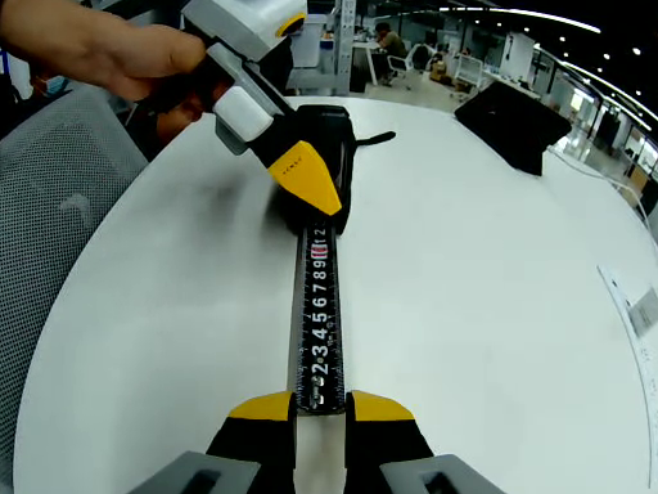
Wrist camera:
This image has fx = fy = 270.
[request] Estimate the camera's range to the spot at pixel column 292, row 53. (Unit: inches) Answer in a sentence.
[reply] The z-distance from the camera to the spot at pixel column 292, row 53 is 32.7 inches.
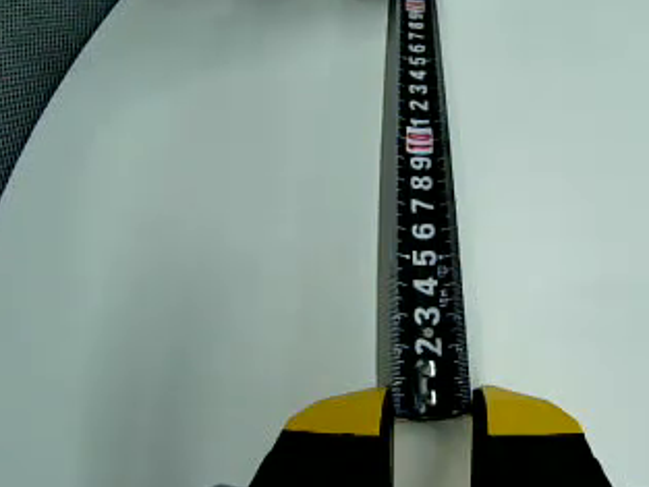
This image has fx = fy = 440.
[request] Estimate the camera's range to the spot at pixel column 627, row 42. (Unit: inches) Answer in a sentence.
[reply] The z-distance from the camera to the spot at pixel column 627, row 42 is 7.8 inches.
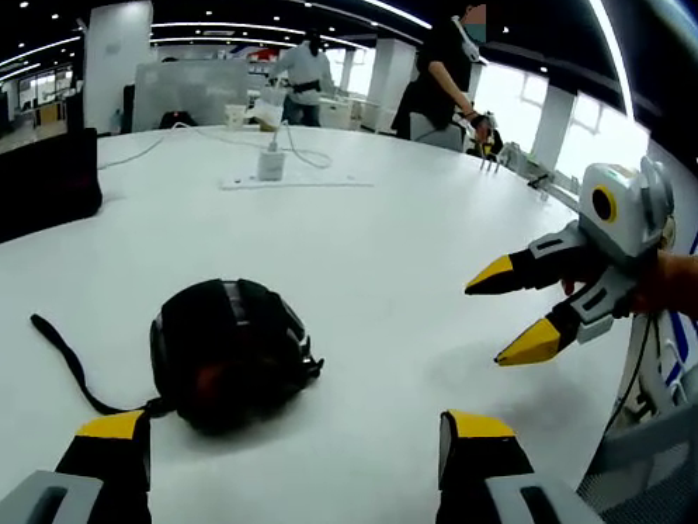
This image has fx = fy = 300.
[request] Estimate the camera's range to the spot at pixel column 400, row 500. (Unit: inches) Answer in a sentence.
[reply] The z-distance from the camera to the spot at pixel column 400, row 500 is 5.7 inches.
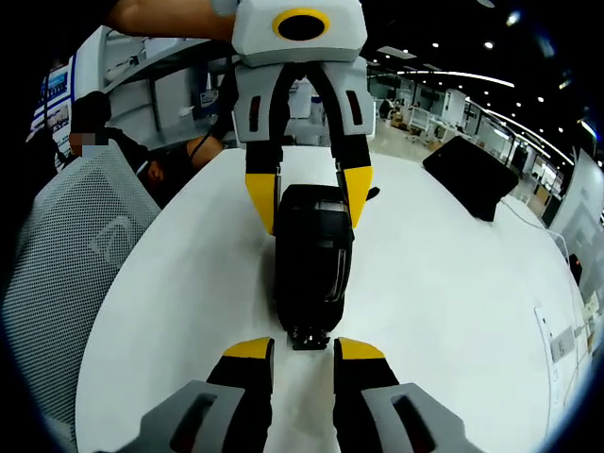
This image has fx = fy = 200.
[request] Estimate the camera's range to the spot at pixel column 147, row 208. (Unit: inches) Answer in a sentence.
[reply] The z-distance from the camera to the spot at pixel column 147, row 208 is 9.3 inches.
